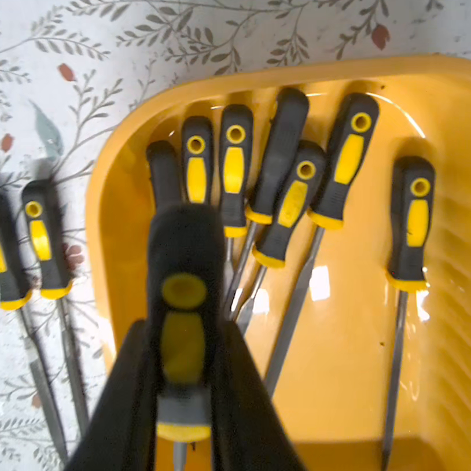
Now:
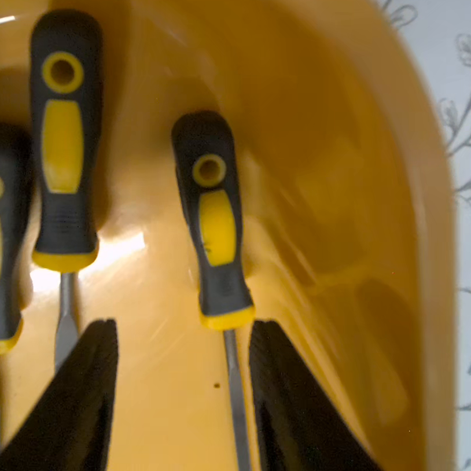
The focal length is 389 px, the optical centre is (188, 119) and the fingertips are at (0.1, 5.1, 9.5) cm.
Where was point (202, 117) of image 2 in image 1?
[419, 159]
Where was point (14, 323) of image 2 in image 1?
[284, 254]
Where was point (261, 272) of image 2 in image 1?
[431, 265]
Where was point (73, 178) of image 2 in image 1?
[348, 176]
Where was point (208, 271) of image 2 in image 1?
[403, 249]
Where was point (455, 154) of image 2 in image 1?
out of view
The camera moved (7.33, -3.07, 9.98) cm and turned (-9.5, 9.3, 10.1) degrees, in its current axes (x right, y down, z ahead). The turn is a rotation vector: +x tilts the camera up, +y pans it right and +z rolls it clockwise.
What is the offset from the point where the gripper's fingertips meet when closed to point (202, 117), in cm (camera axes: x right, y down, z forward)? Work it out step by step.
In image 1: (419, 159)
Lens distortion: small
With the camera's turn undone = (419, 159) rotated by (9.5, -9.3, -10.1) degrees = (339, 61)
Disparity in x = 339 - 202 = 137 px
Pixels from centre = 339 - 188 = 151 px
Depth = (focal length * move right - pixels from centre * move ahead) / disparity = (389 * 7.33 - 151 * 9.98) / 137 = (2851.37 - 1506.98) / 137 = 1344.39 / 137 = 9.8 cm
Right of the camera = (x - centre x) * depth / focal length = (202 - 188) * 9.8 / 389 = 0.4 cm
Down from the camera = (y - centre y) * depth / focal length = (117 - 119) * 9.8 / 389 = -0.1 cm
Offset = (right, down, depth) - fingertips = (0.4, -0.1, 9.8) - (0.1, 5.1, 9.5) = (0.3, -5.2, 0.3) cm
Would closing now pinch that exact spot? no
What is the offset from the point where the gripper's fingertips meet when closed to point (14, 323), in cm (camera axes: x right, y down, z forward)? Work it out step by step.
In image 1: (284, 254)
Lens distortion: small
With the camera's turn undone = (284, 254) rotated by (9.5, -9.3, -10.1) degrees = (232, 170)
Disparity in x = 232 - 14 = 218 px
Pixels from centre = 232 - 188 = 44 px
Depth = (focal length * move right - pixels from centre * move ahead) / disparity = (389 * 7.33 - 44 * 9.98) / 218 = (2851.37 - 439.12) / 218 = 2412.25 / 218 = 11.1 cm
Right of the camera ≈ -5.0 cm
Down from the camera ≈ 5.4 cm
Offset = (right, down, depth) - fingertips = (-5.0, 5.4, 11.1) - (0.1, 5.1, 9.5) = (-5.1, 0.3, 1.6) cm
Would closing now pinch that exact spot? no
